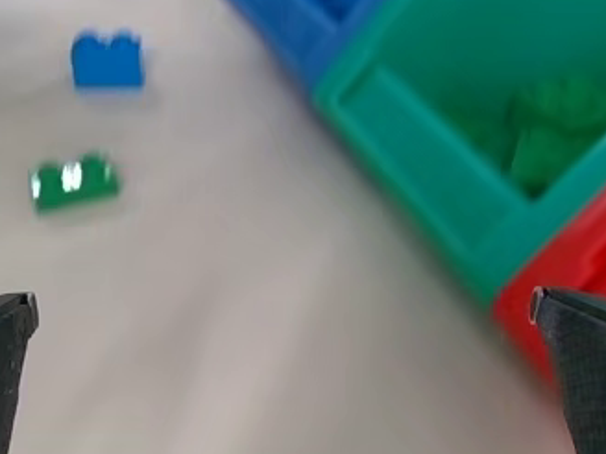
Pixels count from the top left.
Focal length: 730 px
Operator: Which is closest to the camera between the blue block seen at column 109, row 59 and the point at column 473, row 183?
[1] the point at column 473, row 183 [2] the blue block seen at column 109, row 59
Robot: [1]
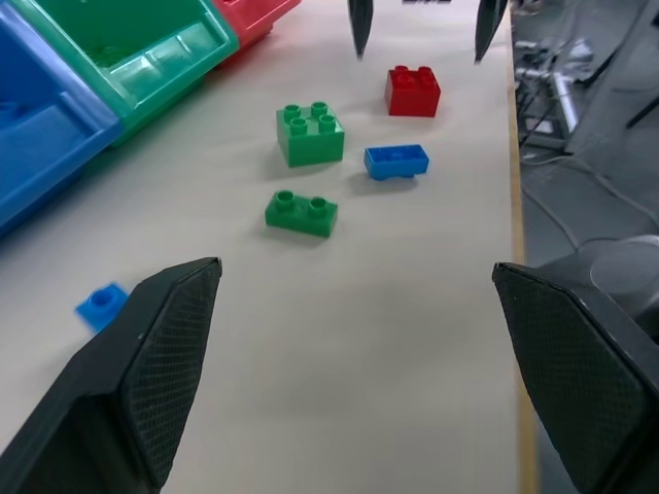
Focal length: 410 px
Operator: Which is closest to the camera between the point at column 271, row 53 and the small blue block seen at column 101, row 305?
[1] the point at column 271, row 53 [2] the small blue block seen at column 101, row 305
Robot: [2]
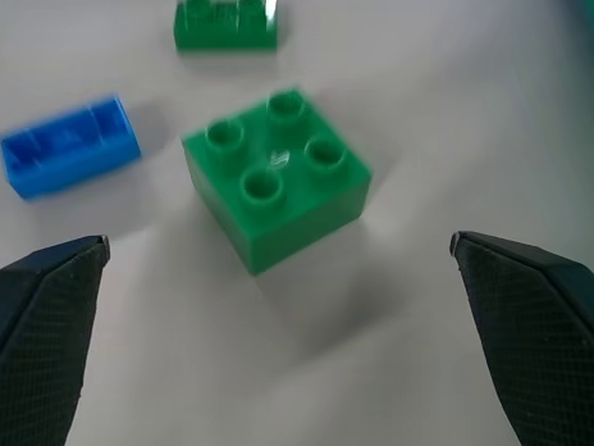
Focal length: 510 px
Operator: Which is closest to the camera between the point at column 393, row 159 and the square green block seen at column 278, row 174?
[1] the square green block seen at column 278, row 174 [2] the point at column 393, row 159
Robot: [1]
